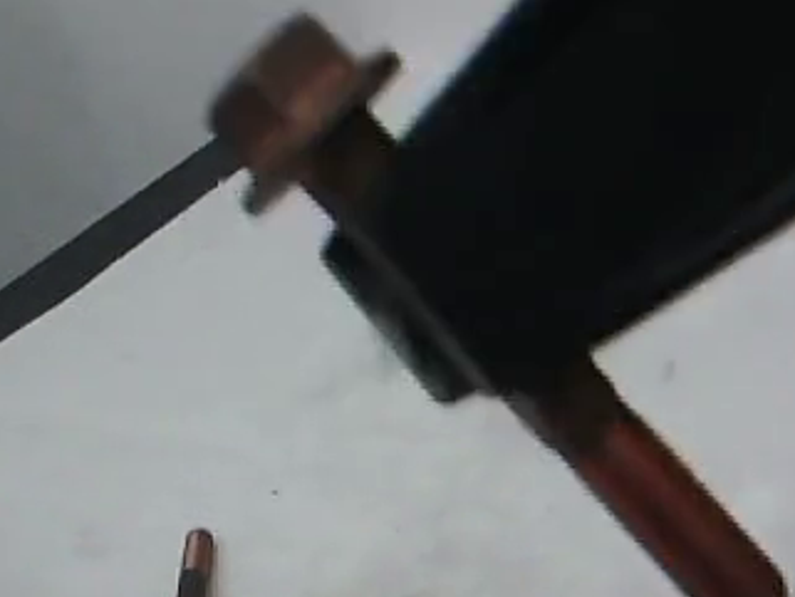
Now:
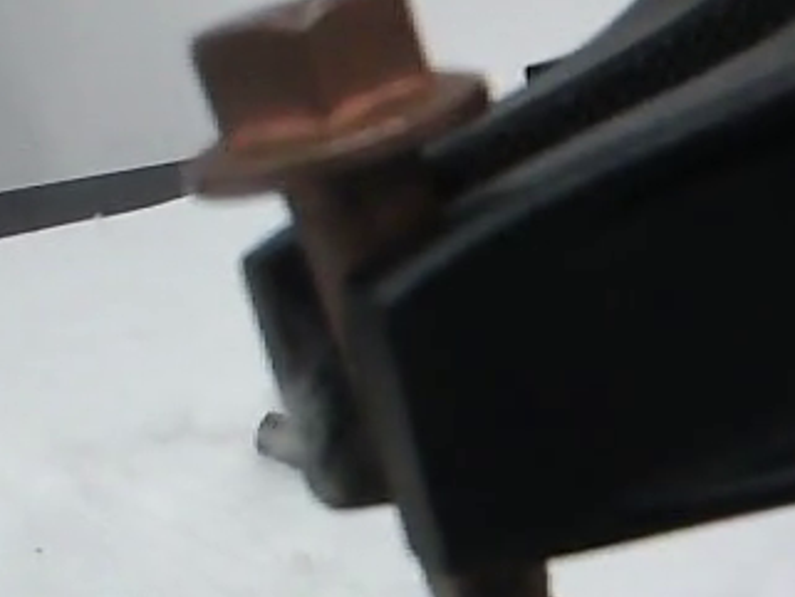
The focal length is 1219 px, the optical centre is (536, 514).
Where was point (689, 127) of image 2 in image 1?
moved
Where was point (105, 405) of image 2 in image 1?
[286, 349]
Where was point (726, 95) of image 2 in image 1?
moved
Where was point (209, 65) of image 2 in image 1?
moved
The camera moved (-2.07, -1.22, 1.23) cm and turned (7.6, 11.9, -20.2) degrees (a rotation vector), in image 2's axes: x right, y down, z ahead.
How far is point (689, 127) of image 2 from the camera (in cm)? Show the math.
In image 1: it moved, so can't triangulate
Depth ~ 7.0 cm
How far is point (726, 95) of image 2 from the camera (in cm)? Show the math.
In image 1: it moved, so can't triangulate
Depth ~ 7.1 cm
